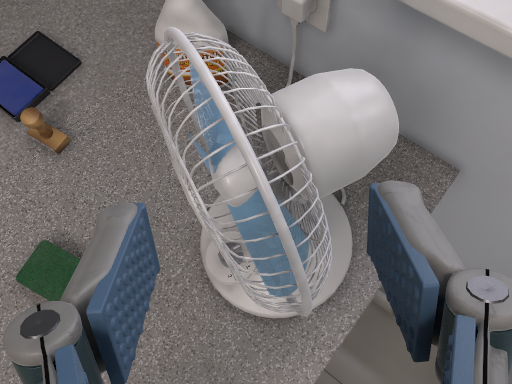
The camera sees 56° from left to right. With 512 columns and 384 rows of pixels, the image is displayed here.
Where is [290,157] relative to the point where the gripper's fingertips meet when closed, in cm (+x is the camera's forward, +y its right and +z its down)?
(26.5, 2.7, -4.4)

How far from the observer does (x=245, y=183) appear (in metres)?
0.405

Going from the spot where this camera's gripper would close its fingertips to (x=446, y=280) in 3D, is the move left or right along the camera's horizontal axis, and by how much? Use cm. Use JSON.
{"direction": "right", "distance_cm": 4.0}

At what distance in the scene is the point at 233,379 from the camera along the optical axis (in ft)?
2.008

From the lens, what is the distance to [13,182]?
0.734 m

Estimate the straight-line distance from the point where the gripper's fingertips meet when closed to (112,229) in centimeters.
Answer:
4.0

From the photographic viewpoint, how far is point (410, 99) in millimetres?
658

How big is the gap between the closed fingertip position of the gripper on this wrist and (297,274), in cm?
19.4

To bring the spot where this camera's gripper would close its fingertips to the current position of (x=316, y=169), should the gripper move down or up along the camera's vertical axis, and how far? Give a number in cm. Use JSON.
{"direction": "up", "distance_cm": 3.4}

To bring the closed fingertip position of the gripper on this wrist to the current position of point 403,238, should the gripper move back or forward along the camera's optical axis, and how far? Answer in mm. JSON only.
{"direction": "back", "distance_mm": 21}

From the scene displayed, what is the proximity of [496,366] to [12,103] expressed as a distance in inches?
32.55

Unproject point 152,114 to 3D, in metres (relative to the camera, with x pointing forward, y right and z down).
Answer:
(0.767, -0.164, -0.123)

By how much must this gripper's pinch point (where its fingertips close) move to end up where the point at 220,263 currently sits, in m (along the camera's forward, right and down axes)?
(0.497, -0.048, 0.078)

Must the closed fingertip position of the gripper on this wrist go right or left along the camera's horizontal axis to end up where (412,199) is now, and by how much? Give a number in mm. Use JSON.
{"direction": "right", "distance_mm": 40}

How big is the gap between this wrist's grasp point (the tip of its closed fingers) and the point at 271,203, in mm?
163

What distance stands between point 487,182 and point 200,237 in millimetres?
416

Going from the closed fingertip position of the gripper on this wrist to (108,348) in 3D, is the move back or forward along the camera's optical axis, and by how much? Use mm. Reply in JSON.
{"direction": "back", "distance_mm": 28}

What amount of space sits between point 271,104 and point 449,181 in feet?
1.440

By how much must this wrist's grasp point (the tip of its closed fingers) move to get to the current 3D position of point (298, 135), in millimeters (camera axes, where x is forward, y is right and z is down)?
(249, 32, -61)

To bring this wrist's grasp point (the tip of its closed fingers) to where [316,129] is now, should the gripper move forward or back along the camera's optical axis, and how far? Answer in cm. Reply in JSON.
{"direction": "forward", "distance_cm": 25.0}
